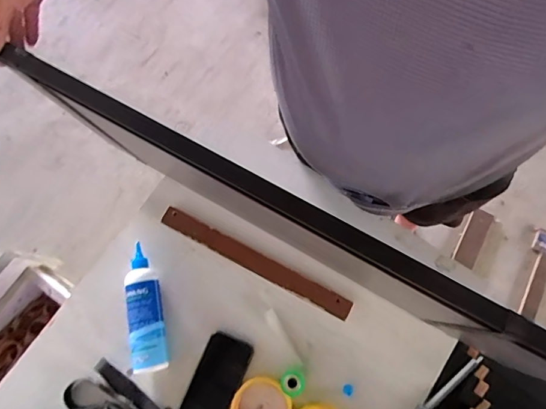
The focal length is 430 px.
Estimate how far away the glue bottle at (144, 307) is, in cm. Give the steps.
Edge pixels: (136, 242), (152, 371)
Real size ≈ 21.3 cm
Size in the image = √((152 - 136)² + (371 - 242)²) = 130 px
Depth = focal length × real size / size in the image = 430 × 21.3 / 130 = 70.5 cm
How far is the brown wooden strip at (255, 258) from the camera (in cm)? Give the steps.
Edge pixels: (164, 213), (349, 312)
Real size ≈ 36.3 cm
Size in the image = √((349 - 164)² + (312 - 213)²) = 210 px
Depth = focal length × real size / size in the image = 430 × 36.3 / 210 = 74.3 cm
